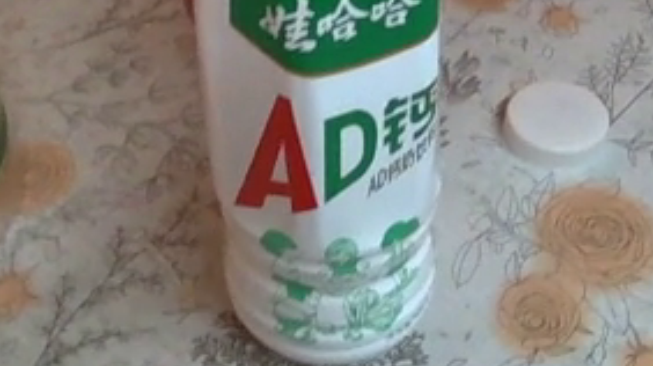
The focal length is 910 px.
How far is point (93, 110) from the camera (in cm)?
38.7
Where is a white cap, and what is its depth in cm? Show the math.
Position in the image: (554, 121)
Edge pixels: (501, 122), (610, 122)
Apparent size = 610 - 501 = 109 px
Actual size ≈ 4.2 cm
Distance = focal length · actual size / apparent size = 910 · 4.2 / 109 = 35.1 cm
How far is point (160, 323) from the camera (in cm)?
31.0
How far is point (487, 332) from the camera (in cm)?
30.0
